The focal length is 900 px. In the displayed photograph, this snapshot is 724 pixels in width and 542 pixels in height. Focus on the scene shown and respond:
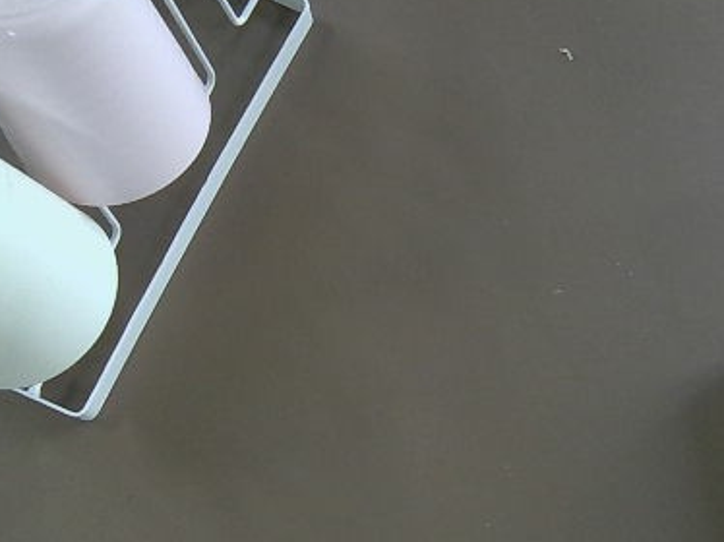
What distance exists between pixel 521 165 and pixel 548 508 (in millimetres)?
163

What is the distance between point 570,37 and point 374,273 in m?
0.156

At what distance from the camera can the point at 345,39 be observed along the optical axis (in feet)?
1.514

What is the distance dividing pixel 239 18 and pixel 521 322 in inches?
8.05

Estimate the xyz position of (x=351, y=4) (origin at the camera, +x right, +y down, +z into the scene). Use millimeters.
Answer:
(-5, -134, 468)

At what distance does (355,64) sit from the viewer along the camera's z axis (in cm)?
45.7

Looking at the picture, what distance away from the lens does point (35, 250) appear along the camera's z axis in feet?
0.974

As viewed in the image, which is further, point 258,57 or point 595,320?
point 258,57

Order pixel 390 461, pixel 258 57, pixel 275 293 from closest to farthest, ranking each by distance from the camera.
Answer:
pixel 390 461, pixel 275 293, pixel 258 57

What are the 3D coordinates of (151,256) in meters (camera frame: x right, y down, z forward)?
(-0.098, -0.006, 0.433)

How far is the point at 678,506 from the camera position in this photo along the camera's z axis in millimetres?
378

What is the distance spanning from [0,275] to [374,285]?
0.580 feet

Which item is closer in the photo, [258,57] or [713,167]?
[713,167]

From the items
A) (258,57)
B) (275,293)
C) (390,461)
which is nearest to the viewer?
(390,461)

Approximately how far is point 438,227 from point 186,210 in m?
0.120

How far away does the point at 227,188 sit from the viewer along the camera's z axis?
44.1 centimetres

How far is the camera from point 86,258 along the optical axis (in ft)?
1.045

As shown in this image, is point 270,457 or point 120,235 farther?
point 120,235

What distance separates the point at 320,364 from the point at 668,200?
0.597 ft

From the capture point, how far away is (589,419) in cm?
39.3

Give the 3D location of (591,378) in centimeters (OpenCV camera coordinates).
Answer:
(10.4, 4.8, 39.9)

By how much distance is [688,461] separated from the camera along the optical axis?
38.4 centimetres

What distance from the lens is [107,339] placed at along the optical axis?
421 millimetres
